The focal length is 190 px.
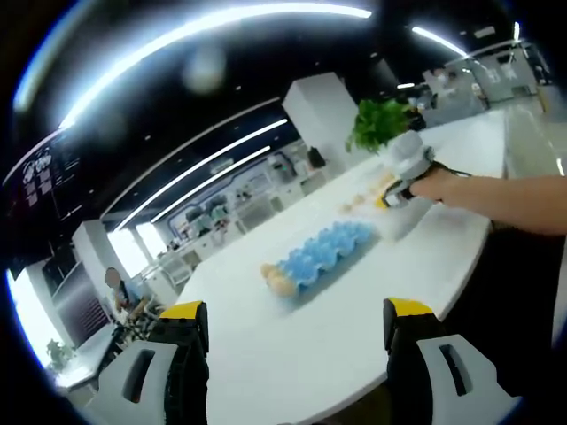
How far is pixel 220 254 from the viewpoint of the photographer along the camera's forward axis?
40.75 inches

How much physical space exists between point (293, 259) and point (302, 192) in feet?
8.88

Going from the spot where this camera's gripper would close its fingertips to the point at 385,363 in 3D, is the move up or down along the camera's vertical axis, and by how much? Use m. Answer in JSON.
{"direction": "down", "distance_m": 0.106}

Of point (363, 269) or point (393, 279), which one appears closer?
point (393, 279)

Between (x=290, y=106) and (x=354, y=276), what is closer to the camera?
(x=354, y=276)

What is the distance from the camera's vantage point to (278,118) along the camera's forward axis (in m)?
4.80

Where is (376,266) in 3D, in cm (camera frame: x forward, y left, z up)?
(29.4, -14.6, -9.0)

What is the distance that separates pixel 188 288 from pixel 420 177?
95.5 cm

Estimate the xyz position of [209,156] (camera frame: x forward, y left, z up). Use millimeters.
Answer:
(4517, 2217, 1563)

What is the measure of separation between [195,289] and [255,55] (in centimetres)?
305.0

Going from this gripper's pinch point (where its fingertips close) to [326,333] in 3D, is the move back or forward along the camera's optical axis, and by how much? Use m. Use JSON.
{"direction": "forward", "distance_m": 0.098}

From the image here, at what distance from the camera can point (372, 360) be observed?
14.6 centimetres

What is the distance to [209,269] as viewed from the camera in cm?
85.9

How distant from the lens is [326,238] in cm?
41.6

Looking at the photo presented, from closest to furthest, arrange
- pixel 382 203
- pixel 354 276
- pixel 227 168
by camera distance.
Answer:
pixel 354 276
pixel 382 203
pixel 227 168

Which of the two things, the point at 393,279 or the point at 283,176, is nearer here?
the point at 393,279

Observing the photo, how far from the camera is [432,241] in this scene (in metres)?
0.26

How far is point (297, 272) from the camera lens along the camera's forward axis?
13.95 inches

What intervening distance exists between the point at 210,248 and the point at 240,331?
2.65 meters

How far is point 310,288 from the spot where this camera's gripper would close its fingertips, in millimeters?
242

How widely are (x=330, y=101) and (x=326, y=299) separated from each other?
3833mm

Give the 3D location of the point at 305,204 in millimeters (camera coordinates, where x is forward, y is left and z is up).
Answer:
(1066, -72, 56)

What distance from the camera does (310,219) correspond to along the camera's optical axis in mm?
762

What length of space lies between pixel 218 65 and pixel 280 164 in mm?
3397

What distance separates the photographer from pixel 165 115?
2183mm

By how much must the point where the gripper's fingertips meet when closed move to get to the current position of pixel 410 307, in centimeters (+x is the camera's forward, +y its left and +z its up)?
(-4.2, -7.0, -0.3)

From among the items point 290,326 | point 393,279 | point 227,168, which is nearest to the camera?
point 393,279
